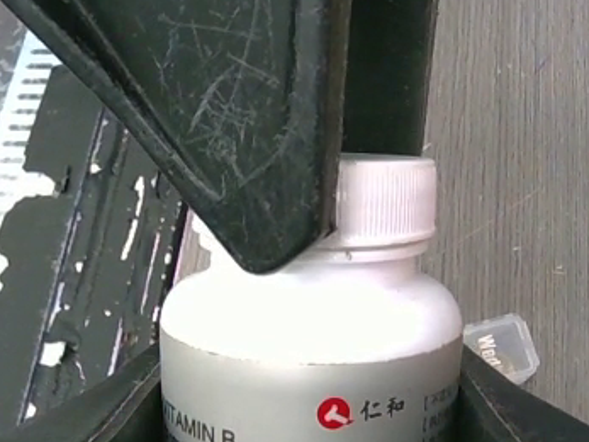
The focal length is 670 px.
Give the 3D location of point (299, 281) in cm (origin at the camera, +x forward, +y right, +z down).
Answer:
(9.4, 0.1, 0.9)

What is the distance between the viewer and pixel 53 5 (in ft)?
0.28

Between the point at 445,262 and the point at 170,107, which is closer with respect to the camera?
the point at 170,107

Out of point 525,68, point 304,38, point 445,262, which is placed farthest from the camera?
point 525,68

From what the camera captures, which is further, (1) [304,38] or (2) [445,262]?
(2) [445,262]

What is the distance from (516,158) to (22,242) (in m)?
0.27

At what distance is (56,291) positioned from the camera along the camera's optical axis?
35.9cm

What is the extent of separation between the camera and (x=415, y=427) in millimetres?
94

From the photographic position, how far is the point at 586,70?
35.9 cm

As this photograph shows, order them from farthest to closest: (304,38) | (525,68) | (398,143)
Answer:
(525,68), (398,143), (304,38)

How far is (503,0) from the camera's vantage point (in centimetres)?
38.6

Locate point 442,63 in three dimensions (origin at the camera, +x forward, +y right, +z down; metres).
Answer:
(0.377, 0.083, -0.087)

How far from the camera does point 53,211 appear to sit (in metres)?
0.38

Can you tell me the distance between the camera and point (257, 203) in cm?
8.5

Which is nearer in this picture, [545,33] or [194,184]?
[194,184]

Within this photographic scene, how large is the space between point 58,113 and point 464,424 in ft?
1.17

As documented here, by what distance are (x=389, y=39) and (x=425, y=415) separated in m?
0.07

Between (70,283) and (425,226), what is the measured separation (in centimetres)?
29.6

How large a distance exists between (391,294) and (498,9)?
1.097 ft

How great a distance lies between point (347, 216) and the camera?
0.09 meters

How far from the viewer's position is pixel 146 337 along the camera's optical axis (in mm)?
341

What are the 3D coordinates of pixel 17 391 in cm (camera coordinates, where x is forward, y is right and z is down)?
(33.9, -14.1, 8.7)

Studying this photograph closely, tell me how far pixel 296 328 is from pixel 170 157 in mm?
28
